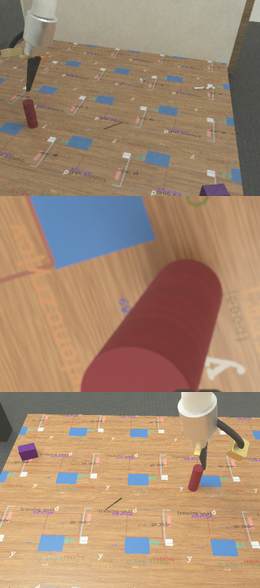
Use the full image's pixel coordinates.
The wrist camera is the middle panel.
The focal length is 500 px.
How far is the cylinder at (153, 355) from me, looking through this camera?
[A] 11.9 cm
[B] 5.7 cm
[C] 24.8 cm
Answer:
A
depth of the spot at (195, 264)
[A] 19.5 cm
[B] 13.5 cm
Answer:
A
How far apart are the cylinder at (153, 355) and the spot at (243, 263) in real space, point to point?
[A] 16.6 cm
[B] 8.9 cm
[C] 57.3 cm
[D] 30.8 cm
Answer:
B
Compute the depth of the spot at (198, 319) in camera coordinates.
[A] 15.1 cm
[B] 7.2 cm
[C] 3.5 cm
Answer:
A
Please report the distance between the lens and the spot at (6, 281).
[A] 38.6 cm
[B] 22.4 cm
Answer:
B
